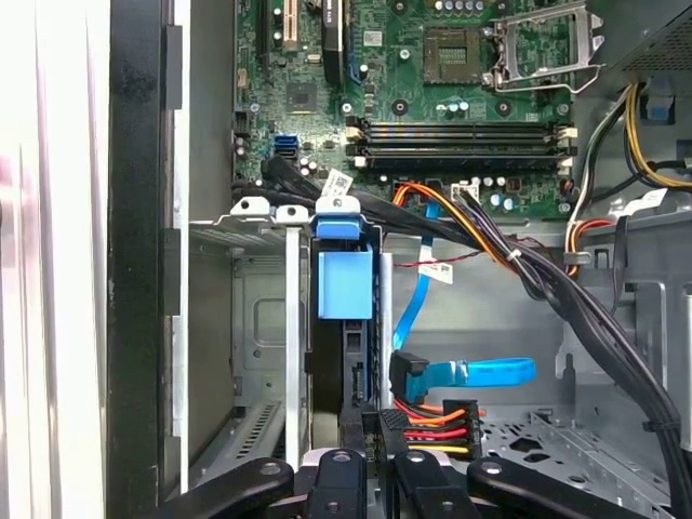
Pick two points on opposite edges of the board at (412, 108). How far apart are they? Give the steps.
True size ≈ 24.2 cm
Endpoints: (235, 105), (569, 111)
Apparent size = √((569 - 235)² + (111 - 105)²) = 334 px
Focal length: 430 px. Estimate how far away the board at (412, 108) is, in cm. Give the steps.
Depth = focal length · true size / apparent size = 430 · 24.2 / 334 = 31.2 cm
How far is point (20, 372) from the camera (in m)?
0.33
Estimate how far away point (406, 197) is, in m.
0.28
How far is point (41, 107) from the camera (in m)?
0.33
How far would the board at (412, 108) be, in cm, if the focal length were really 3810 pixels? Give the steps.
Depth = focal length · true size / apparent size = 3810 · 24.2 / 334 = 276.1 cm
